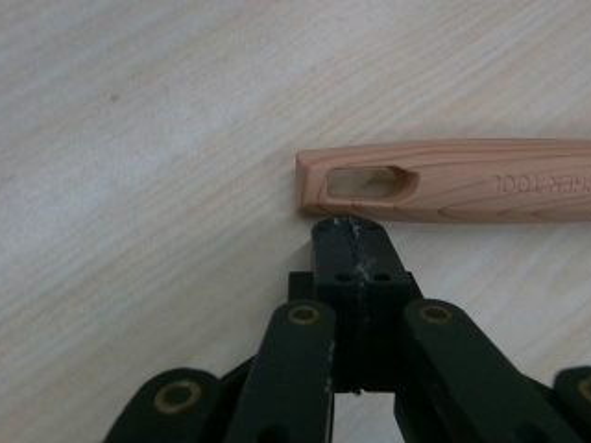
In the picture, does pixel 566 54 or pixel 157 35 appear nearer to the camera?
pixel 157 35

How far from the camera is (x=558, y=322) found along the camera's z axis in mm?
132

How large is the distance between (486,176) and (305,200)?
5.0 centimetres

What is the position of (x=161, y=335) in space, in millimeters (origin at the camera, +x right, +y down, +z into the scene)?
(-35, 30, 107)

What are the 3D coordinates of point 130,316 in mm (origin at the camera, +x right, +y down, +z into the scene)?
(-43, 25, 106)

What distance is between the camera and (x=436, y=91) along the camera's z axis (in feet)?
0.393

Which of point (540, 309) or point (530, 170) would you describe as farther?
point (540, 309)

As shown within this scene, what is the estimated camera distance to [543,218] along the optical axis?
0.113 m

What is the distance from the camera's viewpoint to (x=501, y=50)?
124 mm

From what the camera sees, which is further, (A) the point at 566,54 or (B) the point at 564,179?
(A) the point at 566,54

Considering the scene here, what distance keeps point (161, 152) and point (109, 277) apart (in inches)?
1.39

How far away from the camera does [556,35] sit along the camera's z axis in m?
0.128

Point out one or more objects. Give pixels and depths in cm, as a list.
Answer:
- handle (512, 181): 10.7 cm

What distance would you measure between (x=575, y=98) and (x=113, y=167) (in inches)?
5.72

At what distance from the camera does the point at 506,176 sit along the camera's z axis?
10.7 cm

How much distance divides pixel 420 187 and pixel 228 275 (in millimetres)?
58

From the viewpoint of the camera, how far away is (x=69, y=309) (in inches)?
4.06

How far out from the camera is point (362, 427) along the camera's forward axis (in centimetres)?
12.3
